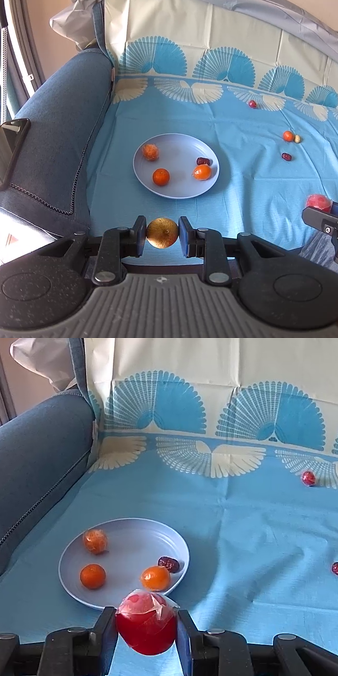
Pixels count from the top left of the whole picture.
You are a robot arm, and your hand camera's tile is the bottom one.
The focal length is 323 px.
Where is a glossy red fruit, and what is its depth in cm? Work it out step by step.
Position in the image: (147, 628)
Edge pixels: (146, 591), (146, 655)
Size in the image = 655 - 591 = 64 px
True size ≈ 2.7 cm
Depth = focal length * true size / size in the image = 323 * 2.7 / 64 = 13.6 cm
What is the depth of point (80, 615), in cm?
43.3
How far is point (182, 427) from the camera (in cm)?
77.3
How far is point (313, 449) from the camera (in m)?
0.702
